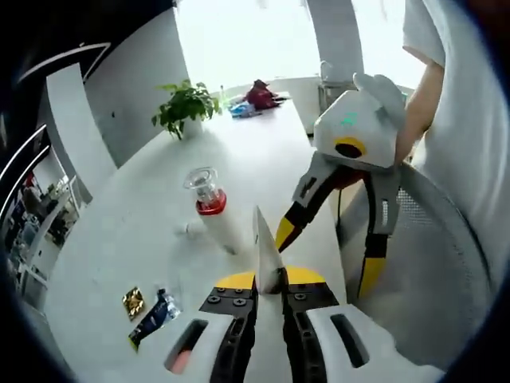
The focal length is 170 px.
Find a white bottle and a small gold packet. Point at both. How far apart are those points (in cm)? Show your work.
White bottle: pixel (211, 205), depth: about 20.4 cm
Small gold packet: pixel (133, 302), depth: about 21.6 cm
Offset in the image plane: about 28.9 cm
Depth offset = 21.6 - 20.4 = 1.2 cm
Distance = sqrt(offset in the image plane^2 + depth offset^2) = sqrt(28.9^2 + 1.2^2) = 28.9 cm
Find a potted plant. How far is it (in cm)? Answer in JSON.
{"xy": [181, 115], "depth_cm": 75.7}
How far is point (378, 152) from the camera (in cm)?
9.8
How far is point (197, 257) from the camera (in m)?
0.29
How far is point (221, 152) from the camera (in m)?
0.63
